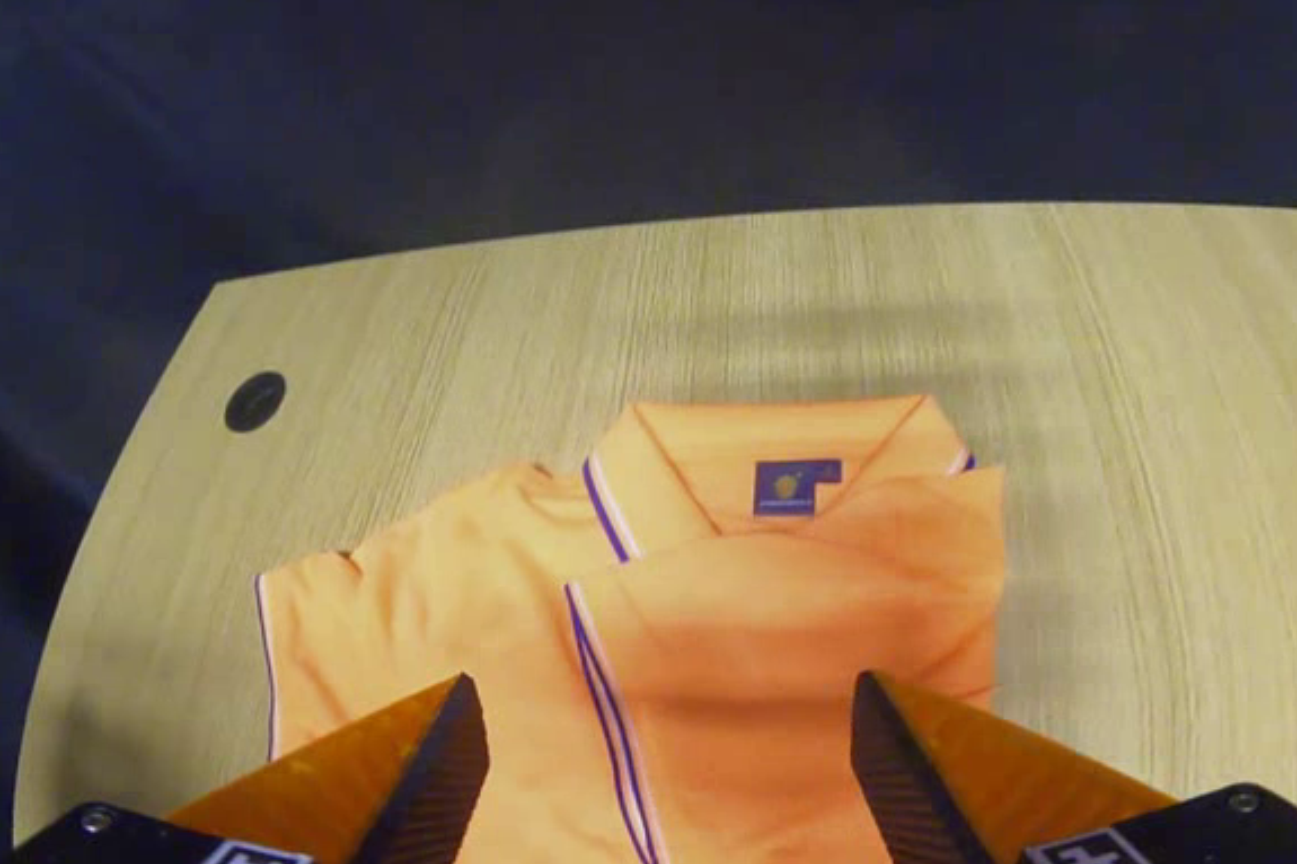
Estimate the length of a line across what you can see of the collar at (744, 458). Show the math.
Real size ≈ 17.6 cm
Opposite edges: (588, 492), (943, 415)
Apparent size = √((943 − 588)² + (492 − 415)²) = 363 px
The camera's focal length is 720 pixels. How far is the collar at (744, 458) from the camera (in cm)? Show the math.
Depth = focal length × real size ÷ apparent size = 720 × 17.6 ÷ 363 = 34.9 cm
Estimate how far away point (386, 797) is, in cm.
9.5
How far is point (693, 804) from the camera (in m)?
0.239
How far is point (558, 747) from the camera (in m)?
0.267
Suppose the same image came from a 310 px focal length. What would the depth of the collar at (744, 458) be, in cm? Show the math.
Depth = focal length × real size ÷ apparent size = 310 × 17.6 ÷ 363 = 15.0 cm
